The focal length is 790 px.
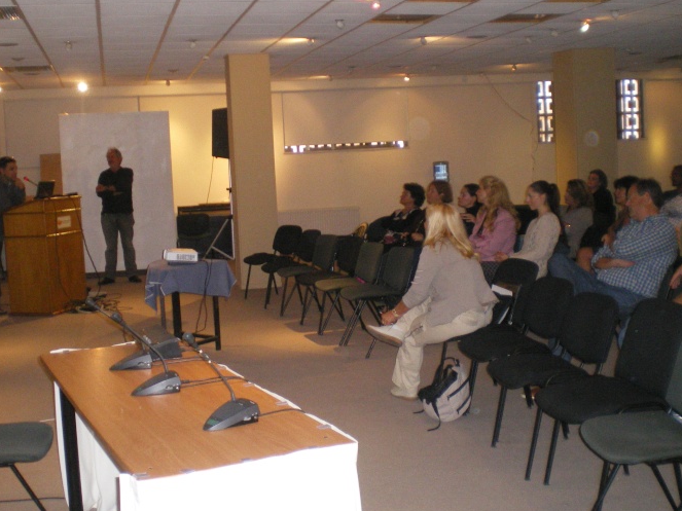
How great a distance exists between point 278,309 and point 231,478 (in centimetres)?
692

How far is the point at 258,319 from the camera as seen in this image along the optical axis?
865 cm

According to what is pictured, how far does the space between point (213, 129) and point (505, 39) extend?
4.39 m

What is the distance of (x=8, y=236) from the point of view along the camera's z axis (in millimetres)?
9021

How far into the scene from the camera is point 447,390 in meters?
4.88

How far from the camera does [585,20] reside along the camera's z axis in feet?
29.8

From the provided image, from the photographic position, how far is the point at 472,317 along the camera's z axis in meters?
5.16

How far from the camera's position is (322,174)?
14.2 metres

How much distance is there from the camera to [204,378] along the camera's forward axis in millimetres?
3182

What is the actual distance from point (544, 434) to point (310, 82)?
1032 cm

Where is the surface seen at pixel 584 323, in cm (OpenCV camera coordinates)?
(130, 36, 425)

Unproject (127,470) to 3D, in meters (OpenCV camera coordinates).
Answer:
(-0.60, 0.60, 2.23)

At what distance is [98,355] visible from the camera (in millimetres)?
3723

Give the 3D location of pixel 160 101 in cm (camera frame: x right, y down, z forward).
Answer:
(-313, -268, 1368)

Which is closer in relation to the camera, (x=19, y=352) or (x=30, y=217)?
(x=19, y=352)

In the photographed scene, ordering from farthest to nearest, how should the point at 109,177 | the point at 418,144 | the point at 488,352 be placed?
1. the point at 418,144
2. the point at 109,177
3. the point at 488,352

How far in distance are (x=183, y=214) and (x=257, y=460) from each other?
36.6 feet

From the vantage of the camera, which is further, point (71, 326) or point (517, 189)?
point (517, 189)

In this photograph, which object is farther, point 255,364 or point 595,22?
point 595,22

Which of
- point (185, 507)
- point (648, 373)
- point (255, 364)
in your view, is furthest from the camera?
point (255, 364)

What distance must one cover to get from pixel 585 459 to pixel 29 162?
11412mm

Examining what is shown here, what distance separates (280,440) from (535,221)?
472 cm

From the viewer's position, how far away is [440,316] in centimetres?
517
